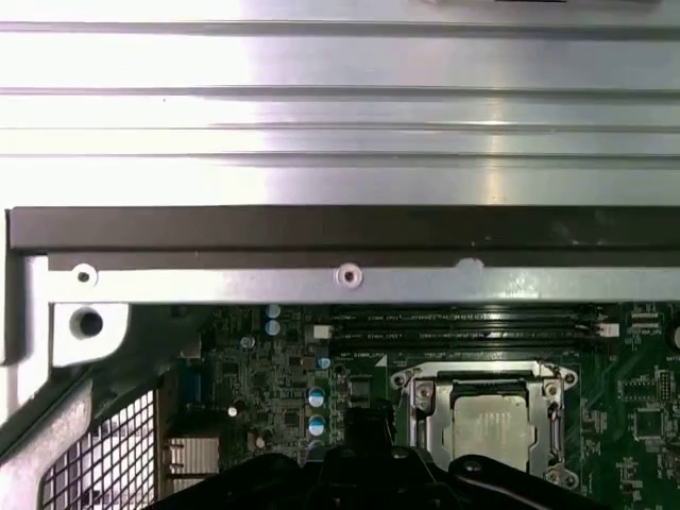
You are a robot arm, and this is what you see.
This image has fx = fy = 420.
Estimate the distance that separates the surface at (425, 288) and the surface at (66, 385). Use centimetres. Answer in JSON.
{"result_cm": 7.9}
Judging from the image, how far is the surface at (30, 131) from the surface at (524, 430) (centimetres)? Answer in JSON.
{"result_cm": 32.5}
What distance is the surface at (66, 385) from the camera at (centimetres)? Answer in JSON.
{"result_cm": 9.0}
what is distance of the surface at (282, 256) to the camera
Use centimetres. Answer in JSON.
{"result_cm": 8.0}
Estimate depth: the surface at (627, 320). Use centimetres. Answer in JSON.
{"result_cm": 23.3}
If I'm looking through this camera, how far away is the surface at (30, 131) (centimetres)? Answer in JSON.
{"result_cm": 24.2}
